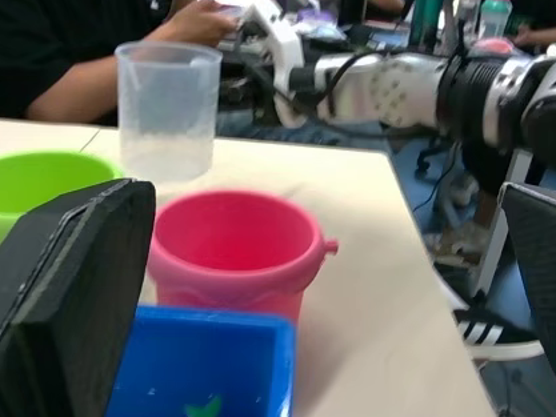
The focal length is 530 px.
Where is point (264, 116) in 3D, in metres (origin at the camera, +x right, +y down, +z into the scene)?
(-0.013, -0.089, 0.505)

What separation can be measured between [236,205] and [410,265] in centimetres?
17.8

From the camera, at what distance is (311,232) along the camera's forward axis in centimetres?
36.6

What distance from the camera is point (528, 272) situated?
0.301 feet

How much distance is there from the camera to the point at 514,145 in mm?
383

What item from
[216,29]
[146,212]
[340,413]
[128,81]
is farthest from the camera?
[216,29]

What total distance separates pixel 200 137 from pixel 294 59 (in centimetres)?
11.1

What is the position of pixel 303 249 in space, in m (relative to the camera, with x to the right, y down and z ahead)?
(0.018, 0.029, 0.386)

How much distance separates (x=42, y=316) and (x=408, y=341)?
375 mm

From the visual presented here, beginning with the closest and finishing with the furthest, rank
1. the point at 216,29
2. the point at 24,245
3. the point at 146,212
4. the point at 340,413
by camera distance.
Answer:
the point at 24,245
the point at 146,212
the point at 340,413
the point at 216,29

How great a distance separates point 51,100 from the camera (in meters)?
0.87

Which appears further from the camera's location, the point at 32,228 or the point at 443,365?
the point at 443,365

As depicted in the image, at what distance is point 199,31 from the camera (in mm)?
779

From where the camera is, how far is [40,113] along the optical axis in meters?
0.88

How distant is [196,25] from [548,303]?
2.529 feet

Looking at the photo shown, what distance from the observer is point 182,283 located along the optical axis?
0.31 meters

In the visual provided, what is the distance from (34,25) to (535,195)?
0.94m

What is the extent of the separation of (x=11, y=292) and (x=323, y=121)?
17.52 inches

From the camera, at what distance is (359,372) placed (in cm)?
37.1

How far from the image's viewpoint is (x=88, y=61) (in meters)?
0.92

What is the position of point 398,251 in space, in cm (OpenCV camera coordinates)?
(11.5, 4.0, 50.3)
